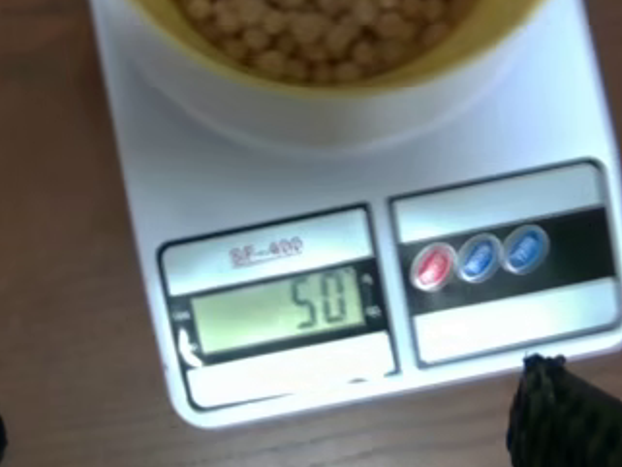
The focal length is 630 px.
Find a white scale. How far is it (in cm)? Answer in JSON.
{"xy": [367, 276], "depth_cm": 19.8}
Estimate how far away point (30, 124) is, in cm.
22.2
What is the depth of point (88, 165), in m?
0.221
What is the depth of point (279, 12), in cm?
16.4
